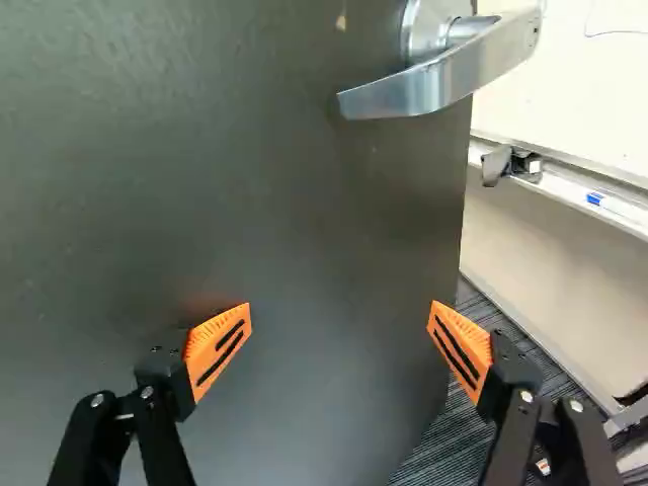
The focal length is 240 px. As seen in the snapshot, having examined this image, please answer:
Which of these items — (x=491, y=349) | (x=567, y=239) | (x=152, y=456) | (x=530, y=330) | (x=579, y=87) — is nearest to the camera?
(x=152, y=456)

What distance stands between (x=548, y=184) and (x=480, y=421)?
29.74 inches

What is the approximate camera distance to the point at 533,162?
22.66 inches

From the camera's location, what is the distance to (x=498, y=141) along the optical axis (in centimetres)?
64.9

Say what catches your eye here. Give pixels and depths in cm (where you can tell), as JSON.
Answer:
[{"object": "door", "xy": [304, 204]}, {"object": "rail", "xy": [576, 192], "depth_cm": 50.0}, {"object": "metal lever handle", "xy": [434, 85]}, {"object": "striped floor", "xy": [456, 435], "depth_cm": 77.8}]

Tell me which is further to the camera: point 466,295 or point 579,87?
point 466,295

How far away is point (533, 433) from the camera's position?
8.6cm

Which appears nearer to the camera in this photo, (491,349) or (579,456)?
(579,456)

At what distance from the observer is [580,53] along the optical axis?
449mm

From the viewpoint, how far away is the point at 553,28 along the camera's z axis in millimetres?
479

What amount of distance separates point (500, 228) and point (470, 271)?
0.899 feet

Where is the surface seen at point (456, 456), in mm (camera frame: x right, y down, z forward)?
(386, 635, 743)

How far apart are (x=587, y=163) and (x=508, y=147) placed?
0.522ft

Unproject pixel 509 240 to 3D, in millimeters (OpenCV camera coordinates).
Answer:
(622, -44, 844)

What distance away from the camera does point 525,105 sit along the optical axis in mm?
574

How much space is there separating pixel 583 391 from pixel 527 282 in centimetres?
35.4

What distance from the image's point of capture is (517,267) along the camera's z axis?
85.1 centimetres

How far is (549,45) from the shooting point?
495 mm
